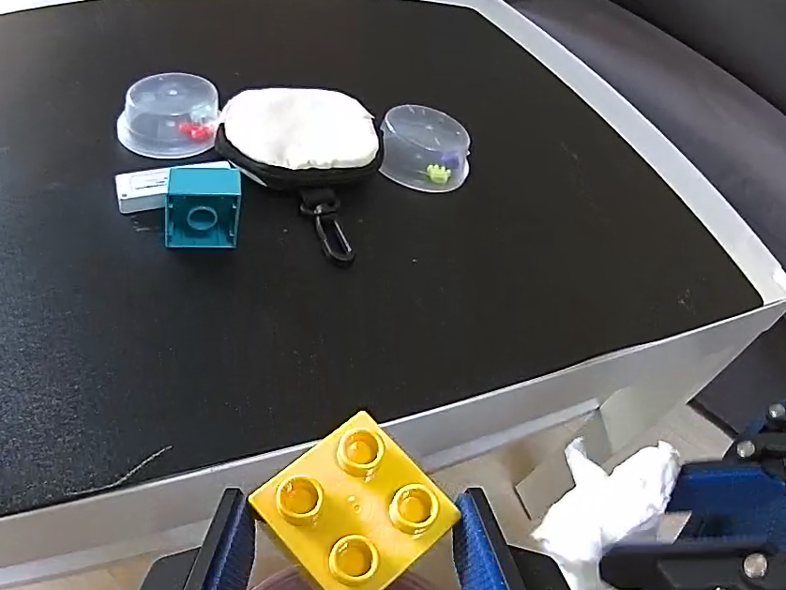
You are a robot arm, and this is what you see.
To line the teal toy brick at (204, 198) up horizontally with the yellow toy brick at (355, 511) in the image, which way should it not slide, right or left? Left
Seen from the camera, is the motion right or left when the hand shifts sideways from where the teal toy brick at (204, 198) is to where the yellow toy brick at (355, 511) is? Right
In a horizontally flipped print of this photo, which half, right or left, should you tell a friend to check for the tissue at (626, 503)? Left
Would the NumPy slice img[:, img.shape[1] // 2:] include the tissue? Yes
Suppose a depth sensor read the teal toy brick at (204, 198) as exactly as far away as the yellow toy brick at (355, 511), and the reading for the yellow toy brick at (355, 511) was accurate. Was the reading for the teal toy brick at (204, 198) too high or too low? Too low
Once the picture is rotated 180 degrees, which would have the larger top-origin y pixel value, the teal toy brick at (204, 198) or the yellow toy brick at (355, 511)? The teal toy brick
